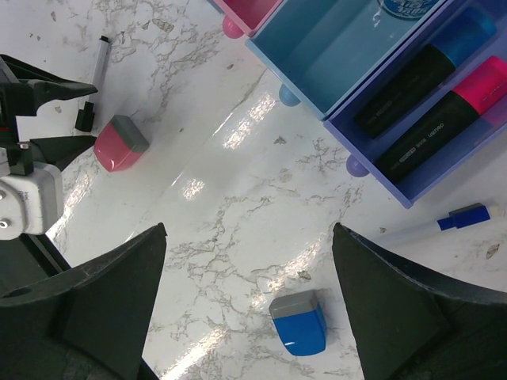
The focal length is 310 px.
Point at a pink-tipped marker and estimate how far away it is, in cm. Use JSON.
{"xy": [444, 115], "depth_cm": 22.3}
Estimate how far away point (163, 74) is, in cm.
31.4
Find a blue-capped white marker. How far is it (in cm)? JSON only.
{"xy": [428, 228], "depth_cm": 25.2}
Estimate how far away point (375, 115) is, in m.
0.24
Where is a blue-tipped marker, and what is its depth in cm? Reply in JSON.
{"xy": [420, 75], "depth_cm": 22.3}
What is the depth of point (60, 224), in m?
0.39
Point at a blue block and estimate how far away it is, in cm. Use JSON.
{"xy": [299, 324], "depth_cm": 27.5}
